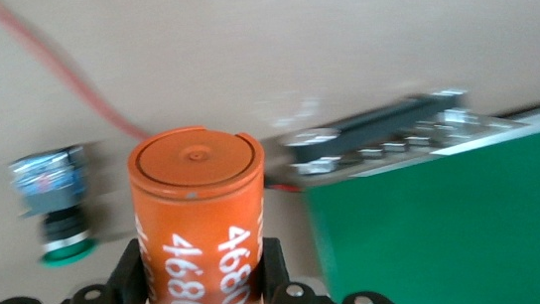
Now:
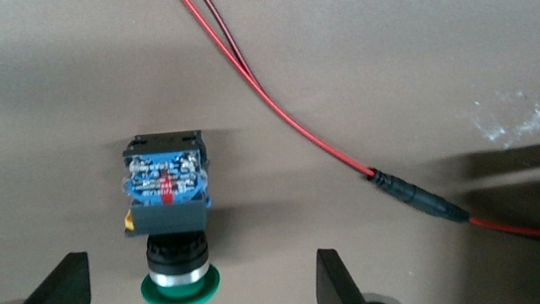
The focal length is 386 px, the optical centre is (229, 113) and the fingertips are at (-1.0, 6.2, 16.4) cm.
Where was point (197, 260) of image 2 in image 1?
[74, 229]
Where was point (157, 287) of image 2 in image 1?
[51, 252]
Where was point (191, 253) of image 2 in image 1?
[68, 224]
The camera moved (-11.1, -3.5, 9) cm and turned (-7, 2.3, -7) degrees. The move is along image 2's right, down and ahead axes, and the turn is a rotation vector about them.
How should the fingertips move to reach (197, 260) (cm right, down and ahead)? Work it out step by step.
Same point in image 1: (74, 229)
Lens distortion: small
Corrected for the turn = (74, 229) rotated by (7, -2.3, 7) degrees = (50, 161)
Shift in x = 50 − 197 = -147 px
Pixels from centre = 50 − 229 = -179 px
Depth = (focal length × move right − pixels from centre × move ahead) ÷ shift = (386 × (-11.1) − (-179) × 9) ÷ (-147) = (-4284.6 − (-1611)) ÷ (-147) = -2673.6 ÷ (-147) = 18.2 cm
Right of the camera = (x − centre x) × depth ÷ focal length = (197 − 229) × 18.2 ÷ 386 = -1.5 cm
Down from the camera = (y − centre y) × depth ÷ focal length = (260 − 113) × 18.2 ÷ 386 = 6.9 cm
Offset = (right, down, depth) − fingertips = (-1.5, 6.9, 18.2) − (-1.0, 6.2, 16.4) = (-0.5, 0.7, 1.8) cm
Between the fingers? no
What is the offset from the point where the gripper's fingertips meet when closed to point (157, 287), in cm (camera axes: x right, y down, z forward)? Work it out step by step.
Same point in image 1: (51, 252)
Lens distortion: small
Corrected for the turn = (51, 252) rotated by (7, -2.3, 7) degrees = (25, 180)
Shift in x = 25 − 157 = -132 px
Pixels from centre = 25 − 229 = -204 px
Depth = (focal length × move right − pixels from centre × move ahead) ÷ shift = (386 × (-11.1) − (-204) × 9) ÷ (-132) = (-4284.6 − (-1836)) ÷ (-132) = -2448.6 ÷ (-132) = 18.6 cm
Right of the camera = (x − centre x) × depth ÷ focal length = (157 − 229) × 18.6 ÷ 386 = -3.5 cm
Down from the camera = (y − centre y) × depth ÷ focal length = (287 − 113) × 18.6 ÷ 386 = 8.4 cm
Offset = (right, down, depth) − fingertips = (-3.5, 8.4, 18.6) − (-1.0, 6.2, 16.4) = (-2.5, 2.2, 2.2) cm
Between the fingers? no
